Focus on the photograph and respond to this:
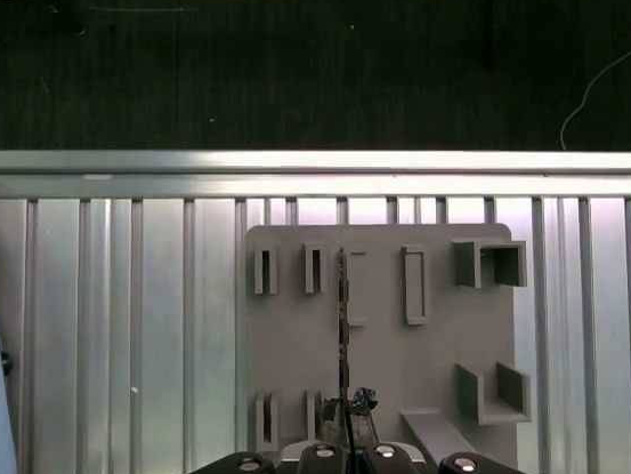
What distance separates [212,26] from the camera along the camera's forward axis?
113.8 cm

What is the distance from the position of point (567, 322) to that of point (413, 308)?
13.2 cm

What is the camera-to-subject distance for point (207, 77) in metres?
1.132

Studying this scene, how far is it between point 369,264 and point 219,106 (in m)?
0.905

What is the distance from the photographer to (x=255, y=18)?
1145 mm

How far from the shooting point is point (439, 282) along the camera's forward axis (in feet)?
1.145

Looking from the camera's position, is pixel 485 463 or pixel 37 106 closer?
pixel 485 463

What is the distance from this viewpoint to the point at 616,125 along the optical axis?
47.49 inches

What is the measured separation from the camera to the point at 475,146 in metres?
1.170

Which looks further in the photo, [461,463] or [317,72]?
[317,72]

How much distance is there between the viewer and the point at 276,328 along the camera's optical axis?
0.342 meters

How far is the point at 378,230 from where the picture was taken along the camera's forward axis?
0.348 m

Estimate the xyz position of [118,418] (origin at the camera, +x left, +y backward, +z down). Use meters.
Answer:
(0.149, -0.341, 0.137)

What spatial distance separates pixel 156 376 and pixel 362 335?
6.25 inches

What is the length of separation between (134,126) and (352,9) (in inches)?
25.00

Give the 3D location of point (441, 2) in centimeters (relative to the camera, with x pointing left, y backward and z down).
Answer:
(-33.4, -118.1, -62.2)

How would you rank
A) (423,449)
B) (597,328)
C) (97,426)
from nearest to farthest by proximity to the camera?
(423,449)
(97,426)
(597,328)

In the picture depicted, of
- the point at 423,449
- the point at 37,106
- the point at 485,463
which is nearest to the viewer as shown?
the point at 485,463

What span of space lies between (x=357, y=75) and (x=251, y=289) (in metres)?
0.944

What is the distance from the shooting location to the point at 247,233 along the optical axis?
0.343 meters

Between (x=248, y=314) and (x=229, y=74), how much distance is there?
3.074ft

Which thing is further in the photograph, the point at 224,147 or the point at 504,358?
the point at 224,147

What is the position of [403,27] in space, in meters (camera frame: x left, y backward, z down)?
(-0.231, -1.171, -0.548)
